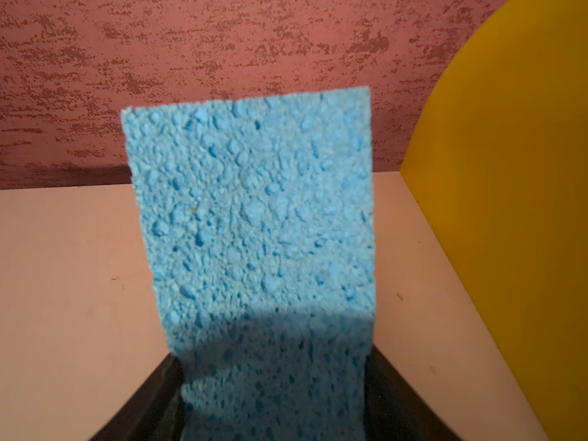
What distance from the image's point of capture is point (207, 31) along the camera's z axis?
0.847 ft

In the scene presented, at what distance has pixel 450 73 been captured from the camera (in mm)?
155

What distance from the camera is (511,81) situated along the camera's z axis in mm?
118

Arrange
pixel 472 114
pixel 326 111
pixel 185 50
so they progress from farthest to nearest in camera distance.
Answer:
1. pixel 185 50
2. pixel 472 114
3. pixel 326 111

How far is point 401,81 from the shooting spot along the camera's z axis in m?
0.312

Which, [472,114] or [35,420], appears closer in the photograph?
[35,420]

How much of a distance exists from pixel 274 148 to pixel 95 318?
0.140 meters

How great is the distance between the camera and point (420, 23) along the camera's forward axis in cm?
27.2

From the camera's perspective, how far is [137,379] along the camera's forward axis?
0.113 metres

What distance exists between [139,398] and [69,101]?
399 mm

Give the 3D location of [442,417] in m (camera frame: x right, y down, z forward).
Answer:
(0.062, 0.077, 0.113)

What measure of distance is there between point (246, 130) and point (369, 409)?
94 mm

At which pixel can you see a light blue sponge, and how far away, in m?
(250, 214), 0.077 m

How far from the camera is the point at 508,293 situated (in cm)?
12.6

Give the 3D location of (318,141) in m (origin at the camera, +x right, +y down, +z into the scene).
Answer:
(0.007, -0.022, 0.076)

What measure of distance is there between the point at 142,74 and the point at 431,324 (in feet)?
1.201

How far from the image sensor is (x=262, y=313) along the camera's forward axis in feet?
0.272

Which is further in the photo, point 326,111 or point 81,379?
point 81,379
